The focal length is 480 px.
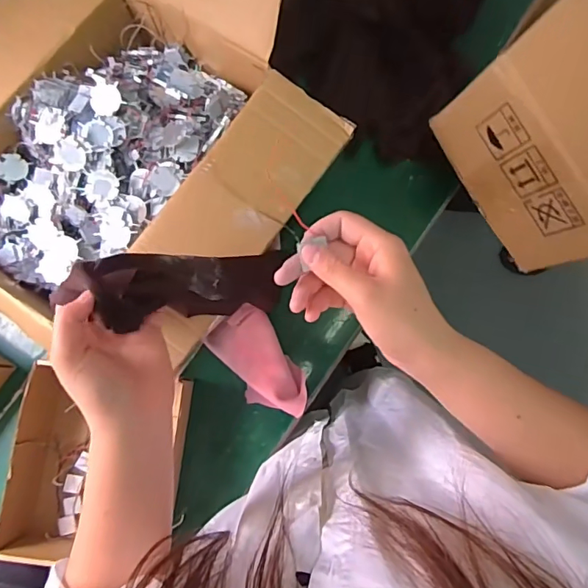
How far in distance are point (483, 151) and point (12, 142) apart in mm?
537

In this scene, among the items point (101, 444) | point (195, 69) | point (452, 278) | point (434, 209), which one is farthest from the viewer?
point (452, 278)

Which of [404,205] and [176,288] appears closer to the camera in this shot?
[176,288]

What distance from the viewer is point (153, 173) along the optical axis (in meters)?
0.527

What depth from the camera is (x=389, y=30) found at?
0.625 meters

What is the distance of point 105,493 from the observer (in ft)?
1.088

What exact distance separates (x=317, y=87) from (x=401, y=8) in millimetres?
140

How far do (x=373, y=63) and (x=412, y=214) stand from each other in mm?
210

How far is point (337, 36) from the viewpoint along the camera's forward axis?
632 millimetres

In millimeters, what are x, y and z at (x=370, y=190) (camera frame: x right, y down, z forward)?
(111, -149, 697)

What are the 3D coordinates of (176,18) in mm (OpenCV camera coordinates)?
(-137, -319, 560)

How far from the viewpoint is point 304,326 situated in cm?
63.2

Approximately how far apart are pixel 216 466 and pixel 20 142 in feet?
1.486

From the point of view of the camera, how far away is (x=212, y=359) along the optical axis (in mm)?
614

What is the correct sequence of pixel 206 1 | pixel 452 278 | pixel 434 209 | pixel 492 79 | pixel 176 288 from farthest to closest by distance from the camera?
pixel 452 278 > pixel 434 209 > pixel 206 1 > pixel 492 79 > pixel 176 288

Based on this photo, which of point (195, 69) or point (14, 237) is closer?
point (14, 237)

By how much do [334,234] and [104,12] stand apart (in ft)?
1.471

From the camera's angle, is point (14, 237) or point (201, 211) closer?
point (201, 211)

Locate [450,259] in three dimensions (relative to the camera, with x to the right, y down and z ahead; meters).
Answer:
(0.574, -0.128, 1.767)

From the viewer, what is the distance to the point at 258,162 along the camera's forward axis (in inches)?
19.93

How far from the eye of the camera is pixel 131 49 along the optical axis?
2.001 ft

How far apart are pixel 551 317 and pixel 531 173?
3.989 ft

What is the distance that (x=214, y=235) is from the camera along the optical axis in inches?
19.81
